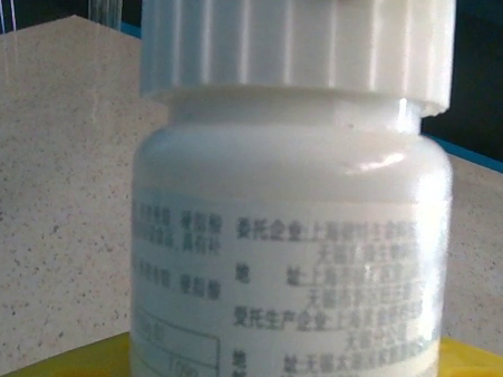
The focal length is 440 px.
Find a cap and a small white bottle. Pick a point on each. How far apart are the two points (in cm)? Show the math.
Cap: pixel (242, 11), depth: about 5.1 cm
Small white bottle: pixel (291, 192), depth: about 4.9 cm
Offset across the image: about 2.2 cm
Depth offset = 5.1 - 4.9 = 0.2 cm
Straight-line distance = sqrt(offset across the image^2 + depth offset^2) = sqrt(2.2^2 + 0.2^2) = 2.2 cm
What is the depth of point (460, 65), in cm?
60.1
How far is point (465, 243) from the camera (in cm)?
43.8
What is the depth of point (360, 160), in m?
0.051
